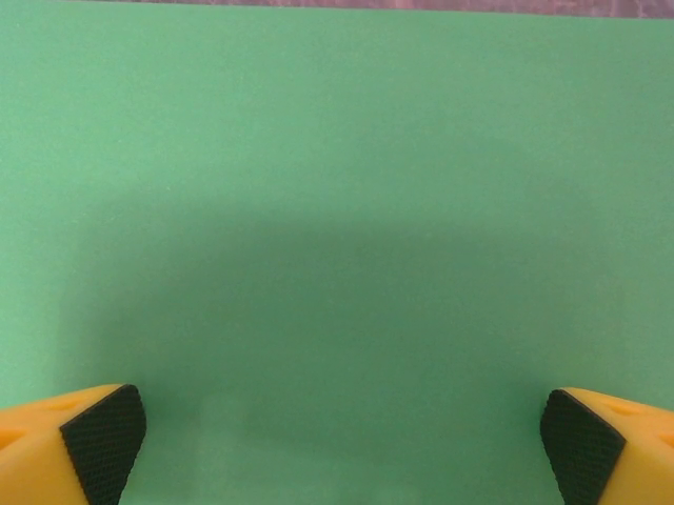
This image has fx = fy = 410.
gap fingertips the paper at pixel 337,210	4.4 centimeters
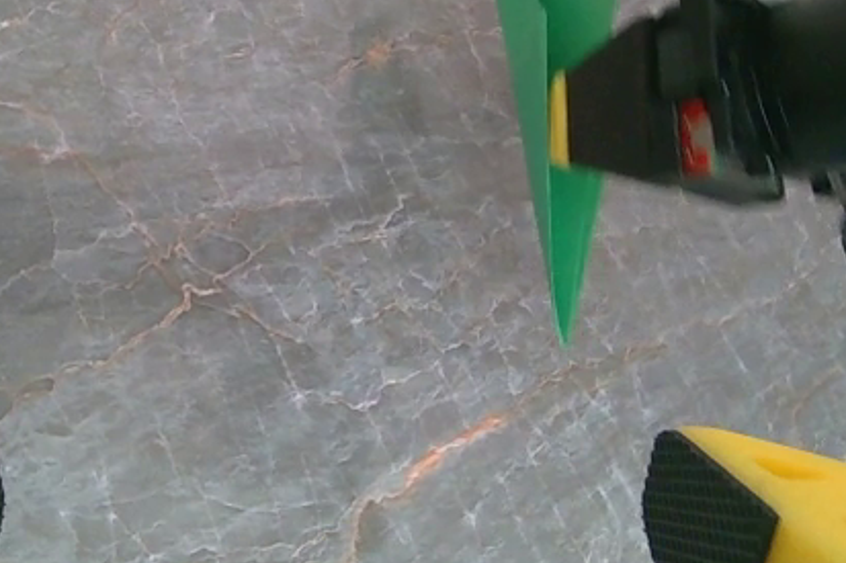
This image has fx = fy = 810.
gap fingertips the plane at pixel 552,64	25.9 centimeters
